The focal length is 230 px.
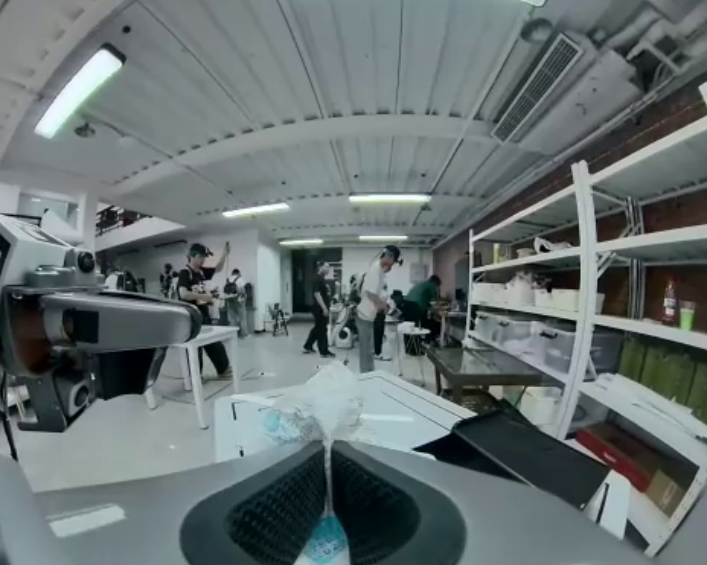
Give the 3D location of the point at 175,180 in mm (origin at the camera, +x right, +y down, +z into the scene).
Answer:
(-2706, -1710, 2952)

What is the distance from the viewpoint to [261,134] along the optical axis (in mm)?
2315

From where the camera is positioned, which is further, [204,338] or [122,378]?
[204,338]

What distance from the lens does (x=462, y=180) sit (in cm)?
361.6

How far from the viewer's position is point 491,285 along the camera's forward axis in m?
2.592

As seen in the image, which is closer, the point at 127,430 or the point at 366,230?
the point at 127,430

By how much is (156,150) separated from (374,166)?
115.34 inches

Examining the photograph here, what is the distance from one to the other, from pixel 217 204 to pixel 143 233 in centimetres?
241.0

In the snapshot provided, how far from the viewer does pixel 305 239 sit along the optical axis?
5633 millimetres

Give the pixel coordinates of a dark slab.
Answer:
(532, 457)

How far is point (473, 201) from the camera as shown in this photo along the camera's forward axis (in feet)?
14.087

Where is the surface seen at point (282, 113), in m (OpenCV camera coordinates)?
(-0.688, -1.785, 2.122)

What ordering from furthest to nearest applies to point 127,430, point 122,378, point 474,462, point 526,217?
point 526,217
point 127,430
point 474,462
point 122,378

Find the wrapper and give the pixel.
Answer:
(323,396)

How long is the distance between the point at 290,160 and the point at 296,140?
794 millimetres

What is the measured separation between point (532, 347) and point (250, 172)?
4.115 m

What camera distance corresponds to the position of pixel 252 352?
3.705 m

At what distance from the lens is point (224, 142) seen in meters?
2.348

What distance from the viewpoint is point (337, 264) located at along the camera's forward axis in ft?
18.792
